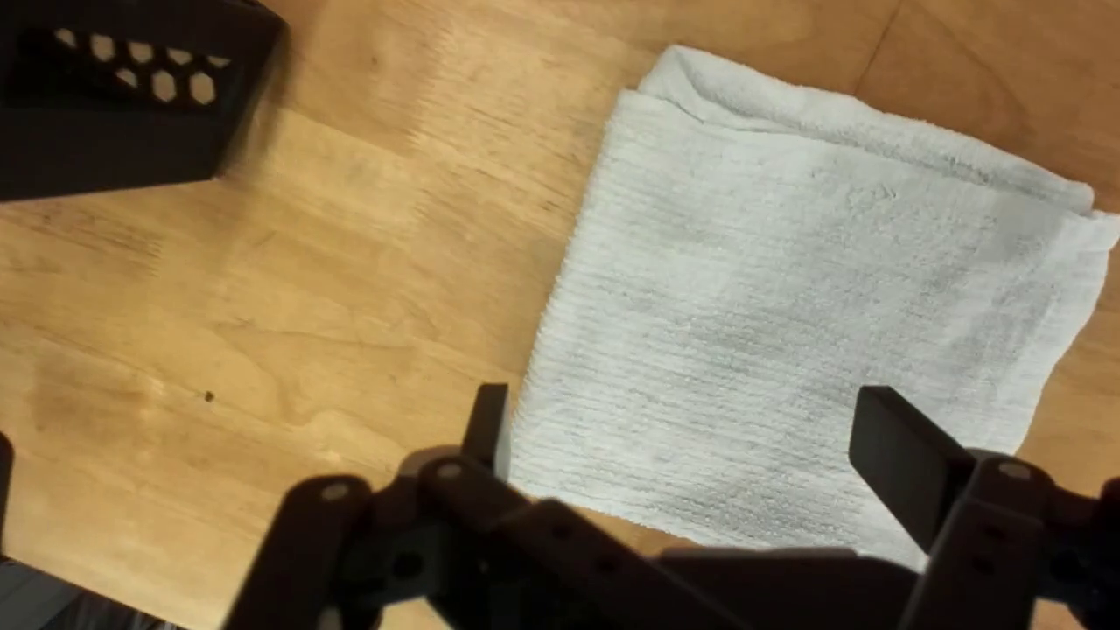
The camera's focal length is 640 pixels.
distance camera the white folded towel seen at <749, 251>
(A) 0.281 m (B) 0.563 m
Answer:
A
